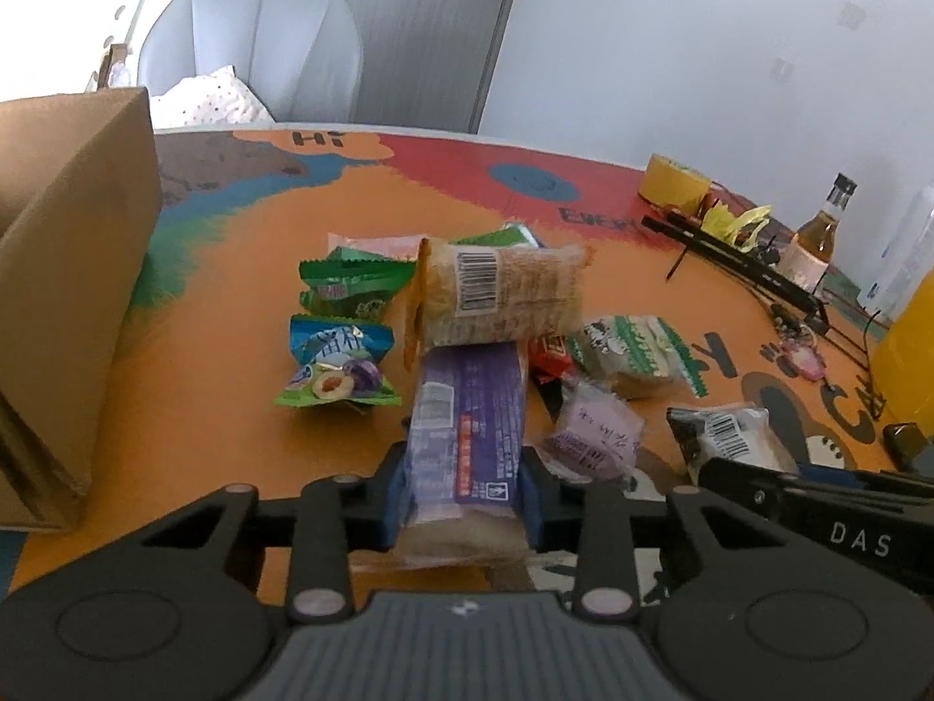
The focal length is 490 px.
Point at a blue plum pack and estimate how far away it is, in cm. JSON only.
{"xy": [337, 368], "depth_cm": 18.7}
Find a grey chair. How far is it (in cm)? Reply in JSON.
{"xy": [251, 51], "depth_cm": 82.4}
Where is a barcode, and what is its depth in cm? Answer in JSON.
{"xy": [478, 281], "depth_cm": 19.0}
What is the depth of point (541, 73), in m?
1.49
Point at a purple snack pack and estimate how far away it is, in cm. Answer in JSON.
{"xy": [469, 421], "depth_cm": 15.8}
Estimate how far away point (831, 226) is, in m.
0.40
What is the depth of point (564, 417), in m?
0.20
